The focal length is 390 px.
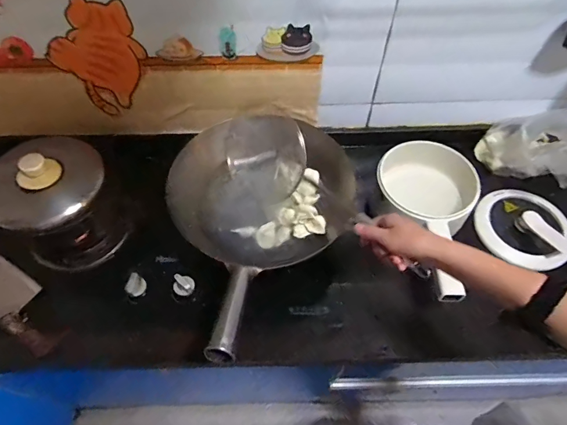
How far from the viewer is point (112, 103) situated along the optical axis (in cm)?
87.9

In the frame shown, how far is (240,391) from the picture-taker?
4.771 ft

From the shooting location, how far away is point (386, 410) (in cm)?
139.1

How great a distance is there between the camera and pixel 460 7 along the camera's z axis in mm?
790

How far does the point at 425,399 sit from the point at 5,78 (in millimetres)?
1550

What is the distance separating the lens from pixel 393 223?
550 millimetres

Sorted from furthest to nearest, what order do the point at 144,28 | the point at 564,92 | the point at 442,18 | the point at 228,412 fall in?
the point at 228,412
the point at 564,92
the point at 442,18
the point at 144,28

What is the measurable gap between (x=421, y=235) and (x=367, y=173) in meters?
0.542

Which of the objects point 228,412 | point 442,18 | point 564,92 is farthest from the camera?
point 228,412

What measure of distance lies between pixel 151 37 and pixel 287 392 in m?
1.247

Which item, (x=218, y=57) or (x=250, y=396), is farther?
(x=250, y=396)

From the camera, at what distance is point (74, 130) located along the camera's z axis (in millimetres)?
924

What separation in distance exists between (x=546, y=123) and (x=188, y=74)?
742mm

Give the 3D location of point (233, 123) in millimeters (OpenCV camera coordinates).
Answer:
(-102, -182, 792)

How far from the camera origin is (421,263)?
0.538 meters

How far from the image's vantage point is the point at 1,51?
0.751 m

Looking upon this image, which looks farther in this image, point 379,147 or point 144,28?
point 379,147

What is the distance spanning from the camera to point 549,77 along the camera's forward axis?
89.7 cm

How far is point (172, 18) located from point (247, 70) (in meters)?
0.174

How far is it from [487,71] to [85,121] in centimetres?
94.9

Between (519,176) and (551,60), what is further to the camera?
(519,176)

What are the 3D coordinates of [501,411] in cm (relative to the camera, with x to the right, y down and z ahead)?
(31.5, 28.8, 57.4)

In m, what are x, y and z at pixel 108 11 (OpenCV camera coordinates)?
(-0.322, -0.371, 0.708)
